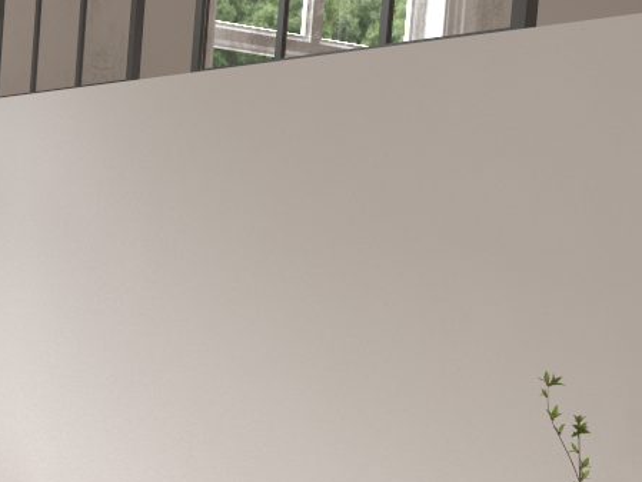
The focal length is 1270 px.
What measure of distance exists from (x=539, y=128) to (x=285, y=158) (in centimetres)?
65

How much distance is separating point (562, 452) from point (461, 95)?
536 millimetres

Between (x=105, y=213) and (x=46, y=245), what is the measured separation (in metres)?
0.37

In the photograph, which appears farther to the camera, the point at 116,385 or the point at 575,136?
the point at 116,385

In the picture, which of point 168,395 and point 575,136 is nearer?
point 575,136

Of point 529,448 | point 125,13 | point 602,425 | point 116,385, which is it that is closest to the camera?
point 602,425

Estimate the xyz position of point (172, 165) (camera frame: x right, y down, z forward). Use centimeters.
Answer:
(-31, -16, 261)

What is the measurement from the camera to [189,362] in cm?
250

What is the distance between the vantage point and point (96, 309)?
2905 mm

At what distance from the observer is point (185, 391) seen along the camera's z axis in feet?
8.22

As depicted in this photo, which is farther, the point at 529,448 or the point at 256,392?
the point at 256,392

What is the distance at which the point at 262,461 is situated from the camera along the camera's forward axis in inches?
88.1

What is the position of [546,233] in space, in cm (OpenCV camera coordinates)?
(29, -1, 167)

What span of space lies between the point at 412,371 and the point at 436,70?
44 cm

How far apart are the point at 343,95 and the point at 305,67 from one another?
0.14m

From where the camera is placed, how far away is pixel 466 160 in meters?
1.81

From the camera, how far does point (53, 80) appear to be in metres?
3.56

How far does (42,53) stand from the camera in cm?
365

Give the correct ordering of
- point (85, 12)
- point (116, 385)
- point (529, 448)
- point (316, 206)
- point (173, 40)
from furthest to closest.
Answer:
point (173, 40) → point (85, 12) → point (116, 385) → point (316, 206) → point (529, 448)

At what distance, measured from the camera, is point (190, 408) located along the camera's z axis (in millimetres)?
2481

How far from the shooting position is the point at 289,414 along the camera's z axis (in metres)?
2.17

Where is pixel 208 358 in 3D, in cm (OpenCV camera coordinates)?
(-22, 23, 243)

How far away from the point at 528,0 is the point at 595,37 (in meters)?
0.30
